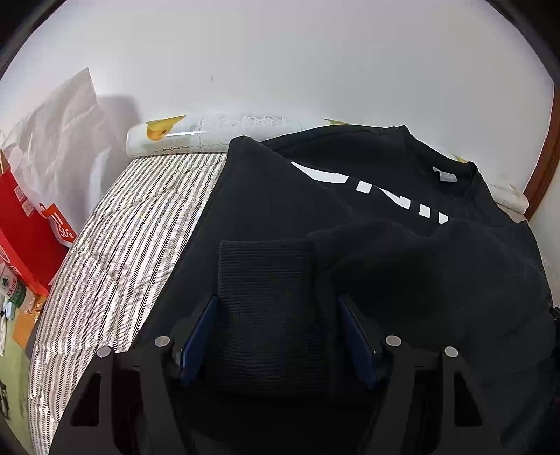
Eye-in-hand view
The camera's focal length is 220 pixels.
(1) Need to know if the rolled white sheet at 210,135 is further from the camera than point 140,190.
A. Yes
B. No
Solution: A.
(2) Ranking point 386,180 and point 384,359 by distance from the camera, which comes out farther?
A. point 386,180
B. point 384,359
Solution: A.
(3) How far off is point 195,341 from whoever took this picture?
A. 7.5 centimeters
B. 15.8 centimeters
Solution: A.
